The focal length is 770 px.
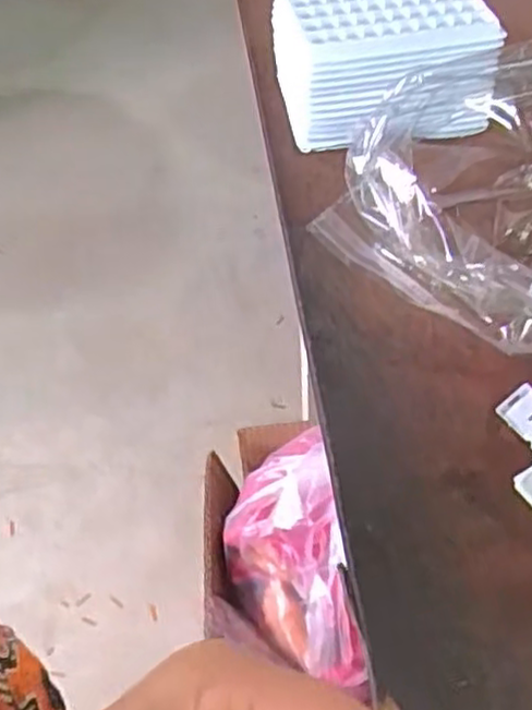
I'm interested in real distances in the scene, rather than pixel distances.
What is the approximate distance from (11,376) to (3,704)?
1.15 m

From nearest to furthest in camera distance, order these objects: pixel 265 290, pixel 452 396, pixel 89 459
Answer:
pixel 452 396
pixel 89 459
pixel 265 290

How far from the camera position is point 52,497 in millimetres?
1216

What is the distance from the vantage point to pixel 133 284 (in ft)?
4.78

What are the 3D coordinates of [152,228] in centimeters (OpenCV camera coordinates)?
(-22.8, -25.5, 154.3)

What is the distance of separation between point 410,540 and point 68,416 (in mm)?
976

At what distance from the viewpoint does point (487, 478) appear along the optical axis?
1.105ft

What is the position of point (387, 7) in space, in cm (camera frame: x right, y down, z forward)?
(7.7, -22.3, 47.0)

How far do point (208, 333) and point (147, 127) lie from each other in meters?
0.63

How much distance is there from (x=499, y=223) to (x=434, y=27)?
12.9cm

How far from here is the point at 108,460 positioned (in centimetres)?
123.6

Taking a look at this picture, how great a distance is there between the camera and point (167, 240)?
152.7 centimetres

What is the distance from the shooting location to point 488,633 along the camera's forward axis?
0.979 ft

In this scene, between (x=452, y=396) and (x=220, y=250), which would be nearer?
(x=452, y=396)

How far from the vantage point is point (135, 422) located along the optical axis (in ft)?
4.20

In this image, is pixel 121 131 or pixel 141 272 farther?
pixel 121 131

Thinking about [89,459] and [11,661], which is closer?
[11,661]

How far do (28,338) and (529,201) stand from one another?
1102 mm

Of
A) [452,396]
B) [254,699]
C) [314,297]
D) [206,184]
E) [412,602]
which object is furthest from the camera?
[206,184]

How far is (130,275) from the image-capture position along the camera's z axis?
1468 mm

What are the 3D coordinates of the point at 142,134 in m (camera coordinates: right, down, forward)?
(-0.282, -0.502, 1.731)

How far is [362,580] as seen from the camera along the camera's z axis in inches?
12.45

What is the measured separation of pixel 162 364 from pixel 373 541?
1047mm
